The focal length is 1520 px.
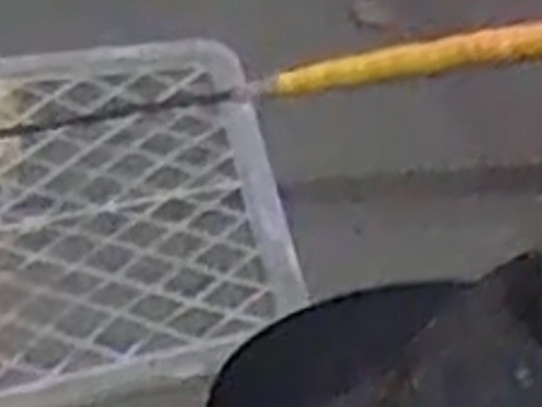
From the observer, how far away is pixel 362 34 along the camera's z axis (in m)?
1.150

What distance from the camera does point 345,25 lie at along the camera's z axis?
1.149 meters

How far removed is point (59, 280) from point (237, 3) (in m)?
0.295

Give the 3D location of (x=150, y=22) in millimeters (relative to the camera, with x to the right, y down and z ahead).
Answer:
(-89, -134, 1125)

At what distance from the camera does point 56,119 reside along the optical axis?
1051 mm

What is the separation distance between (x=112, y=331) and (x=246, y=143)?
0.181 metres

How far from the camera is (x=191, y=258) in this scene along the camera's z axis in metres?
0.978

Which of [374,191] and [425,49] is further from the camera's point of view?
[374,191]

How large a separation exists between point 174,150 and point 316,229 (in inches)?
4.44

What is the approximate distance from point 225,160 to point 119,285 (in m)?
0.128

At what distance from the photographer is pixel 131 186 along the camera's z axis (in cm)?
101.9

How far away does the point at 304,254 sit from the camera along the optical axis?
3.288 ft

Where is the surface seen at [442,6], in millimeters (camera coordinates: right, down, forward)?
(131, -151, 1172)

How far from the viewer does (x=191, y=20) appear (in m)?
1.133

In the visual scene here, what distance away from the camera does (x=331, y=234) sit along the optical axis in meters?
1.014

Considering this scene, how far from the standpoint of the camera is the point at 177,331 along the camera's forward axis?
36.74 inches

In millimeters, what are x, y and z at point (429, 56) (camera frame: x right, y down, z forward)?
(96, -89, 923)

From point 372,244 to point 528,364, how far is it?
0.694 metres

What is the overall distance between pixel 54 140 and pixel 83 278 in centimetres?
12.0
